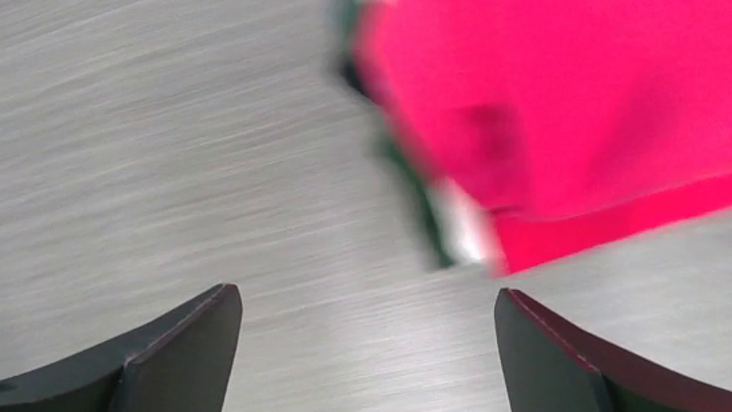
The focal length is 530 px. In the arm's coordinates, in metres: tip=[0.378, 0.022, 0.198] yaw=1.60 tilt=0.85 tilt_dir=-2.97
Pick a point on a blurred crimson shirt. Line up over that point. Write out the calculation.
Blurred crimson shirt: pixel (587, 63)
Spot straight below the gripper: (416, 253)
Offset right in the picture ≈ 0.073 m
Offset up in the picture ≈ 0.081 m
Picture right, in the arm's axes = (cos(yaw), sin(yaw)) = (cos(1.60), sin(1.60)) = (-0.029, 1.000)
Picture up, in the arm's axes = (-sin(yaw), cos(yaw)) = (-1.000, -0.029)
Move = offset right · picture right + offset up · picture up = 0.073 · (-0.029, 1.000) + 0.081 · (-1.000, -0.029) = (-0.083, 0.071) m
Goal = tip + move = (0.378, 0.022) + (-0.083, 0.071) = (0.295, 0.093) m
Length of the move = √((-0.083)² + 0.071²) = 0.109 m
Lined up already (within 0.02 m)? 0.109 ≥ 0.02, so no
